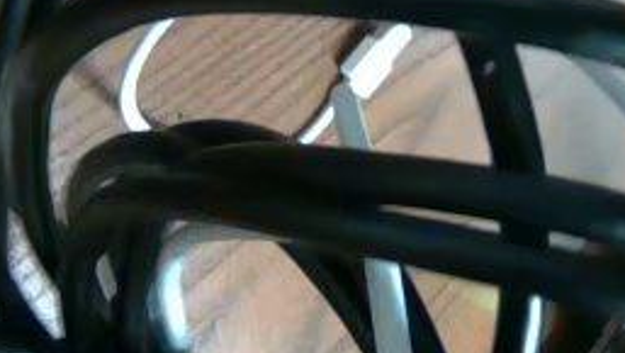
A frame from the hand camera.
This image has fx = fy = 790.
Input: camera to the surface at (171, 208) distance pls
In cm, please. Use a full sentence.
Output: The surface at (171, 208) sits 8.2cm from the camera.
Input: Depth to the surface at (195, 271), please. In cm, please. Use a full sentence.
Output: The estimated depth of the surface at (195, 271) from the camera is 21.7cm.
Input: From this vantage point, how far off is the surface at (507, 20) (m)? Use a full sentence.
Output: The distance from the camera to the surface at (507, 20) is 0.065m.
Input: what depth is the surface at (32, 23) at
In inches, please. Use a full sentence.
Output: The surface at (32, 23) is at a depth of 6.2in.
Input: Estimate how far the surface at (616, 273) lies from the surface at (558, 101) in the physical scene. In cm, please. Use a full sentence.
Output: The direct distance between the surface at (558, 101) and the surface at (616, 273) works out to 30.8cm.
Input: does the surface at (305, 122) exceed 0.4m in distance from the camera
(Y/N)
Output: N
